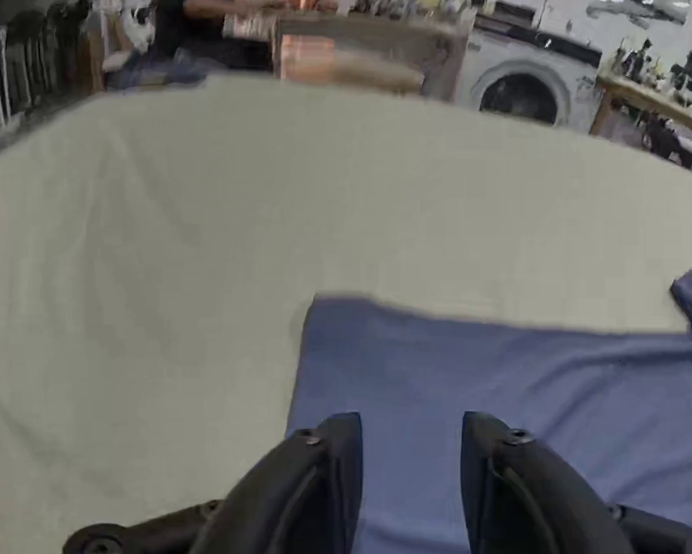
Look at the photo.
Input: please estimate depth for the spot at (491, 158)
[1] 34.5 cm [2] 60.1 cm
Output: [2] 60.1 cm
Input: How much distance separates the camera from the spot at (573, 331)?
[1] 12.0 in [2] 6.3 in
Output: [1] 12.0 in
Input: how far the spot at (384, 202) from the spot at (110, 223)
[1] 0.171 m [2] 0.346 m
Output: [2] 0.346 m
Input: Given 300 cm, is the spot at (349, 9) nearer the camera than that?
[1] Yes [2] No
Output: [1] Yes
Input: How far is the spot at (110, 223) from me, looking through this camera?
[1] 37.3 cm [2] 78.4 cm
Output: [1] 37.3 cm
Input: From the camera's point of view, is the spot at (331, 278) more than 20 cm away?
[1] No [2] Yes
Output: [2] Yes
